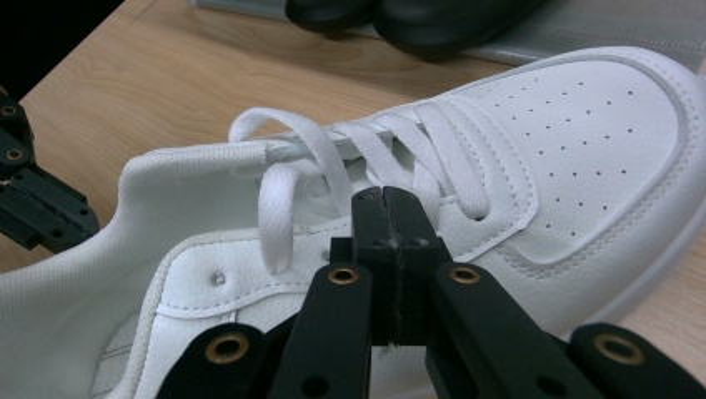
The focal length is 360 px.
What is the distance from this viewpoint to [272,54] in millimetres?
303

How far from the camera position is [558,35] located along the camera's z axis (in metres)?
0.203

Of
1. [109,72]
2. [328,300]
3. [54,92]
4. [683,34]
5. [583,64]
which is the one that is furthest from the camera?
[54,92]

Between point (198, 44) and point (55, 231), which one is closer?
point (55, 231)

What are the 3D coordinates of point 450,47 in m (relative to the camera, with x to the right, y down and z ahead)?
(0.055, -0.085, 0.201)

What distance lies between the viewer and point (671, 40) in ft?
0.585

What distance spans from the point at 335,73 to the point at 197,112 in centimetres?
12.3

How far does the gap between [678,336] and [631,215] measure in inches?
2.58

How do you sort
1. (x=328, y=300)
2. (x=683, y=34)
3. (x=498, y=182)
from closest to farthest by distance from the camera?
(x=328, y=300) < (x=498, y=182) < (x=683, y=34)

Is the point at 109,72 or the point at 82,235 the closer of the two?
the point at 82,235

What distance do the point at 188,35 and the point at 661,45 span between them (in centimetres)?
38.7

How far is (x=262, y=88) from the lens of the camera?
0.284m

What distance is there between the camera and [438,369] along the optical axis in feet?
0.227

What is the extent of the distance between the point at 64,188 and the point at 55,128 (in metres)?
0.294

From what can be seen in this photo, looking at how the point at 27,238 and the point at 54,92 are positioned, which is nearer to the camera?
the point at 27,238

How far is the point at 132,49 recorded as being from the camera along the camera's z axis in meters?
0.403

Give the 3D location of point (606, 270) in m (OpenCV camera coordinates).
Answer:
(0.071, 0.020, 0.100)

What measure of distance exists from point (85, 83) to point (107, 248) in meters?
0.376

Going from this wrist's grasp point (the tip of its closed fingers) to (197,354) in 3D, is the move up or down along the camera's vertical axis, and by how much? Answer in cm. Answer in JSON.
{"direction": "down", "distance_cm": 1.7}

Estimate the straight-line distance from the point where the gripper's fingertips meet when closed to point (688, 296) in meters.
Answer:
0.121

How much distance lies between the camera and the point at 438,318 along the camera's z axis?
0.073 meters

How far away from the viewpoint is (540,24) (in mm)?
211

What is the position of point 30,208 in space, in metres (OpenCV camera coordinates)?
(-0.129, 0.004, 0.144)

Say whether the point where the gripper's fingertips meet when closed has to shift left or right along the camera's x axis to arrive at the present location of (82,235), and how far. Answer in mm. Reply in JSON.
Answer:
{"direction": "left", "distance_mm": 123}

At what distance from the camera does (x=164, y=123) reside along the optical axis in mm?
309

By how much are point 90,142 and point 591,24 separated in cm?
40.5

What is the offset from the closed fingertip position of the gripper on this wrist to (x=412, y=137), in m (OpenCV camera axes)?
(0.013, -0.030, 0.022)
